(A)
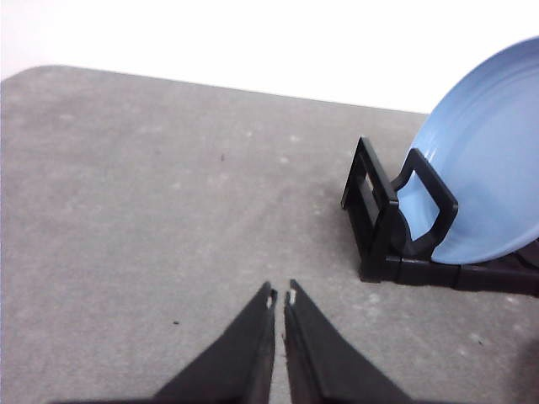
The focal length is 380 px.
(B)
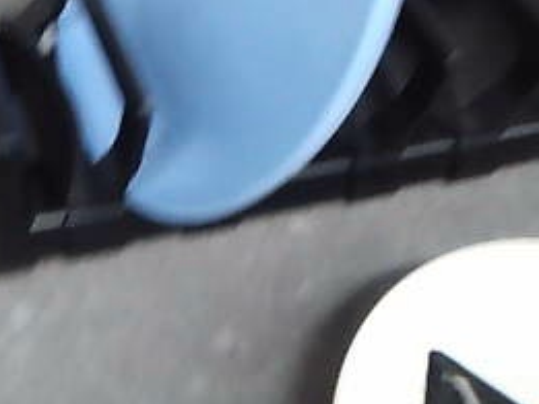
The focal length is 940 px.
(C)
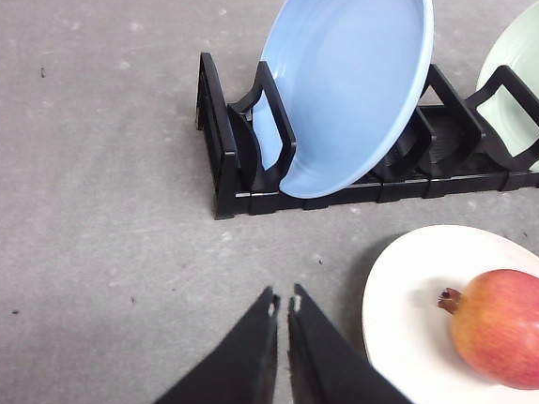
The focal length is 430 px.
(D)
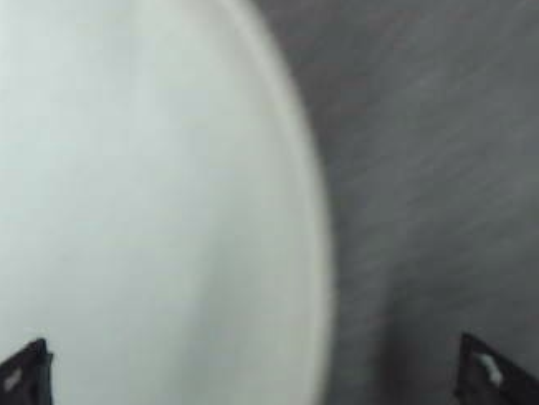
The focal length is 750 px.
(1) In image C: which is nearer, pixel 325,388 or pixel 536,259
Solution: pixel 325,388
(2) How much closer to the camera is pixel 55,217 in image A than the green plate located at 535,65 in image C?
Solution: 132 millimeters
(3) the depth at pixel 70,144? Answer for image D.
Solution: roughly 189 millimeters
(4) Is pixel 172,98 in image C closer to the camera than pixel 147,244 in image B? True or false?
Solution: false
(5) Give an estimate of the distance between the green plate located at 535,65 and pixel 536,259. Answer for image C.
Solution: roughly 233 millimeters
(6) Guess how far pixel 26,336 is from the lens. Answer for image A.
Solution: roughly 236 millimeters
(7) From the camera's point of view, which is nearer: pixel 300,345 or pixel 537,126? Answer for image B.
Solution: pixel 300,345
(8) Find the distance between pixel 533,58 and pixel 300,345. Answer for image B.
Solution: roughly 156 millimeters
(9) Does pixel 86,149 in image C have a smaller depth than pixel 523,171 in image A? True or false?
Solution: false
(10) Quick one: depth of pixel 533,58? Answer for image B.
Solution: roughly 403 millimeters
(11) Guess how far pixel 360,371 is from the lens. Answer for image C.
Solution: roughly 81 millimeters
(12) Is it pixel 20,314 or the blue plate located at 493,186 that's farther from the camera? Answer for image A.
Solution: the blue plate located at 493,186
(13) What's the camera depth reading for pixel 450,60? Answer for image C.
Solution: roughly 586 millimeters
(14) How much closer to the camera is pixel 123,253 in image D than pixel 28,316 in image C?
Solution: 101 millimeters
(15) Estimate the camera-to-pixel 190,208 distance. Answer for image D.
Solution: roughly 180 millimeters
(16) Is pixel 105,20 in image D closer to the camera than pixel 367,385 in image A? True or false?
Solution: false
